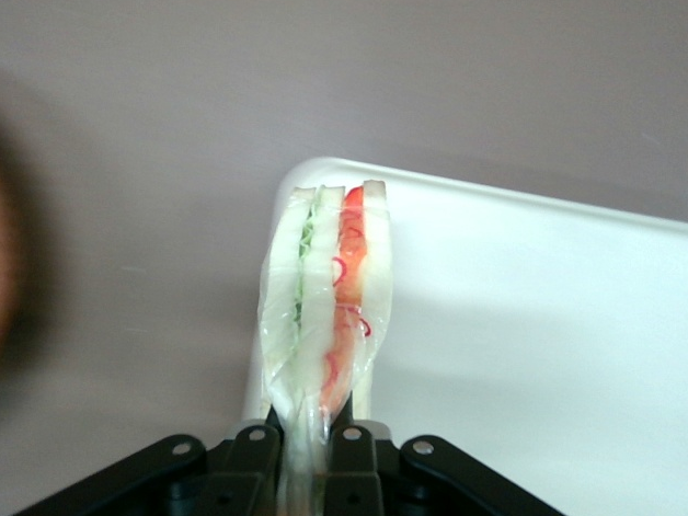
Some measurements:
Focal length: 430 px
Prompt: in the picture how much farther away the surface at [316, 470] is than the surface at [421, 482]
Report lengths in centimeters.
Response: 2.1 cm

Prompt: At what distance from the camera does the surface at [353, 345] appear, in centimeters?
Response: 14.6 cm

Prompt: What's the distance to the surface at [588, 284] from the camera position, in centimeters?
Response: 29.8 cm

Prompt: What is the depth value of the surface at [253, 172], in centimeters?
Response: 29.4 cm

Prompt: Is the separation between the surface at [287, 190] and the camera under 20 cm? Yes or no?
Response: No

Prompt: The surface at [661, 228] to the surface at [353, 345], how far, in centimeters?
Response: 27.1 cm

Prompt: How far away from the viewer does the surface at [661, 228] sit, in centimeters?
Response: 29.5 cm

